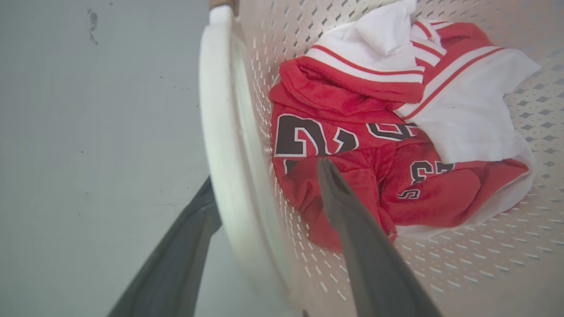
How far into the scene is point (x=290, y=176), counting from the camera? 19.6cm.
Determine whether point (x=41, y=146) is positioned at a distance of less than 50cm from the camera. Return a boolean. True
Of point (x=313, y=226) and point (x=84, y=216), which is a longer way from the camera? Point (x=84, y=216).
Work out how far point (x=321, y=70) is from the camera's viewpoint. 19.3cm.
